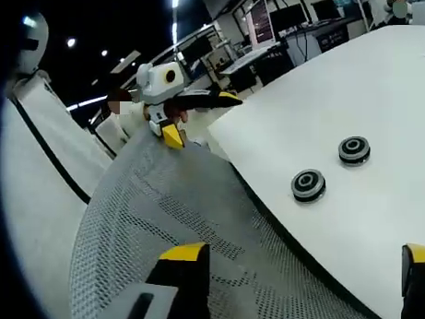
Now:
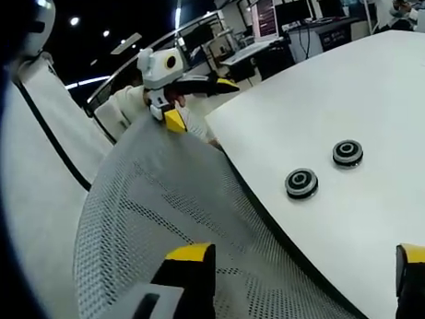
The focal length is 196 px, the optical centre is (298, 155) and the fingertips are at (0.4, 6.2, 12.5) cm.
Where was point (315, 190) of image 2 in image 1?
[322, 191]
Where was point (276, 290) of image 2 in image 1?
[287, 298]
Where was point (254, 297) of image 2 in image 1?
[263, 305]
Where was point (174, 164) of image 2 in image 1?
[174, 177]
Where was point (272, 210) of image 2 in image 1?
[279, 215]
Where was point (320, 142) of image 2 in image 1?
[323, 142]
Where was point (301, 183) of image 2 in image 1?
[307, 184]
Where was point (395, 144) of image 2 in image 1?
[401, 137]
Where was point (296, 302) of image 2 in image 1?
[308, 309]
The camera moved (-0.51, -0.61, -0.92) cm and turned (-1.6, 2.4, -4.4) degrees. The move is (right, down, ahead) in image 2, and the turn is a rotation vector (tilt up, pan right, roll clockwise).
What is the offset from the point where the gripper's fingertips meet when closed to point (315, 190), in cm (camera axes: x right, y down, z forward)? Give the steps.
In image 1: (322, 191)
Lens distortion: small
With the camera's turn undone = (322, 191) rotated by (1.6, -2.4, 4.4) degrees = (311, 187)
Disparity in x = 311 - 315 = -4 px, too small to triangulate
Depth ≈ 24.8 cm
Right of the camera = (x - centre x) × depth / focal length = (315 - 298) × 24.8 / 196 = 2.2 cm
Down from the camera = (y - centre y) × depth / focal length = (190 - 155) × 24.8 / 196 = 4.4 cm
Offset = (right, down, depth) - fingertips = (2.2, 4.4, 24.8) - (0.4, 6.2, 12.5) = (1.8, -1.8, 12.3) cm
Between the fingers? no
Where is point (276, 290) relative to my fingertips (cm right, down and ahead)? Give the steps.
In image 1: (287, 298)
Lens distortion: too large to triangulate
Depth ≈ 15.4 cm
Right of the camera ≈ -2.1 cm
Down from the camera ≈ 13.0 cm
Offset = (right, down, depth) - fingertips = (-2.1, 13.0, 15.4) - (0.4, 6.2, 12.5) = (-2.5, 6.8, 2.9) cm
Between the fingers? no
